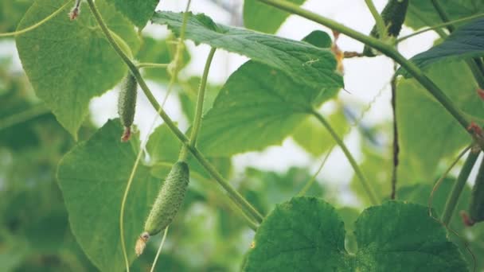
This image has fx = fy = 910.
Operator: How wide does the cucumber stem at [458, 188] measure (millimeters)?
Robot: 6 mm
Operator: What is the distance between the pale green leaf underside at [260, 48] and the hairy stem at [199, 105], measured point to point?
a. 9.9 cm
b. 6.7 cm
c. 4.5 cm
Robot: b
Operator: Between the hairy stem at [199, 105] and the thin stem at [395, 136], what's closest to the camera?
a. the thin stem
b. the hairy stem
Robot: b
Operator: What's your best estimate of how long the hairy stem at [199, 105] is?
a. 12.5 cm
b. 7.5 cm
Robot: b
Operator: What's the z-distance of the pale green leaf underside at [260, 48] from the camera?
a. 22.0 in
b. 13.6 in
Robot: a
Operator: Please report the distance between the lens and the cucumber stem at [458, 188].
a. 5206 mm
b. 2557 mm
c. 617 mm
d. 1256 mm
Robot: c
